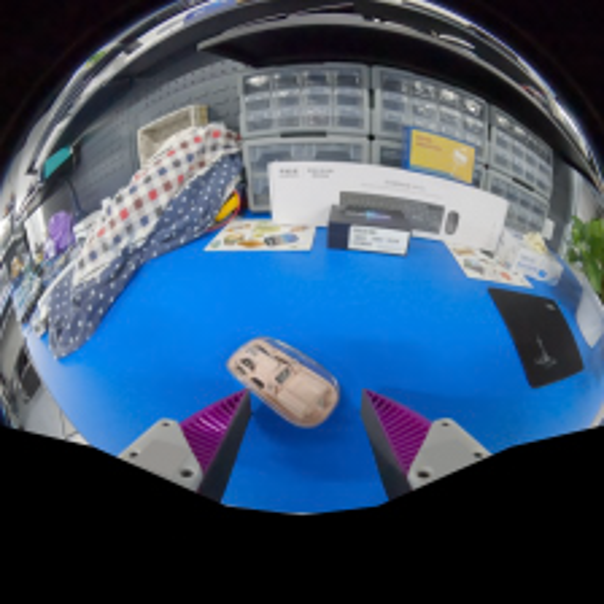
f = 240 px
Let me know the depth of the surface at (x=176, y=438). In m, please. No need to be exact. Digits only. 0.08
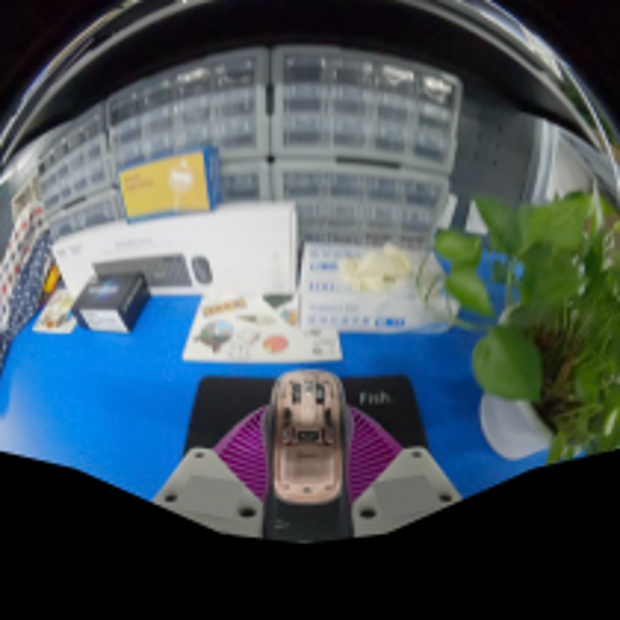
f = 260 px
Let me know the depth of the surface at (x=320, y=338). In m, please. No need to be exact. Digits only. 0.35
